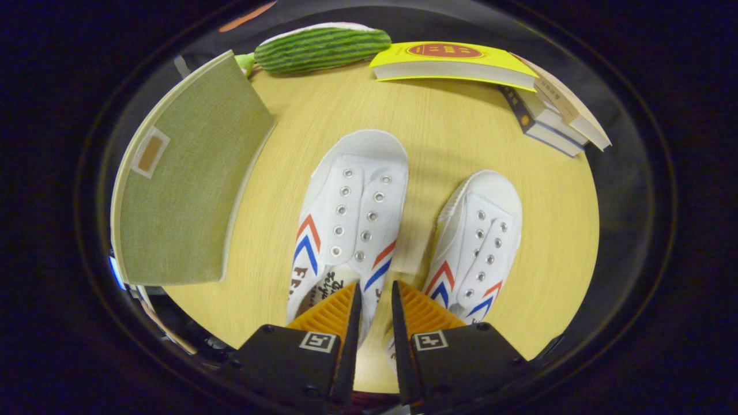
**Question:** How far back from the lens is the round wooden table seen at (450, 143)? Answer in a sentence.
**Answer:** The distance between the lens and the round wooden table seen at (450, 143) is 209mm.

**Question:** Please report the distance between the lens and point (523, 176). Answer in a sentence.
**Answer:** Along the camera's viewing axis, point (523, 176) is 193mm out.

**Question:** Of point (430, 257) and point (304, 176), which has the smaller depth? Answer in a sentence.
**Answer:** Point (430, 257) and point (304, 176) differ in depth, and the closer of them is point (430, 257).

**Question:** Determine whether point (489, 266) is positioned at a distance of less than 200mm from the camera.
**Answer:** Yes.

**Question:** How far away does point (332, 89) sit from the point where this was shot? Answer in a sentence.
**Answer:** The range from the camera to point (332, 89) is 253mm.

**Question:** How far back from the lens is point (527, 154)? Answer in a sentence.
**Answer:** Point (527, 154) appears at a camera distance of 203mm.

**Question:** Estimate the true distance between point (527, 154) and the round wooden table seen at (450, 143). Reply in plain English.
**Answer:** Straight-line distance, point (527, 154) to the round wooden table seen at (450, 143): 146mm.

